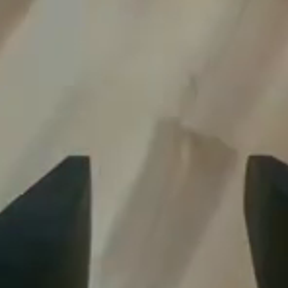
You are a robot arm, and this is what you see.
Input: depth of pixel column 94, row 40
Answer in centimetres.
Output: 32.1 cm
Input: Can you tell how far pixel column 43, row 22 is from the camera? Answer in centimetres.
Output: 32.9 cm
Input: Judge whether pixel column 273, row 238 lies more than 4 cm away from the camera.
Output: yes
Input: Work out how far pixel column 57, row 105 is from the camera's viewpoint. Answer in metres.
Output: 0.308 m
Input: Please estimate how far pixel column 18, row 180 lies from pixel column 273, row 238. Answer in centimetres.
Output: 21.5 cm
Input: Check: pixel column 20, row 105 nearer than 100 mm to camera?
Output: no
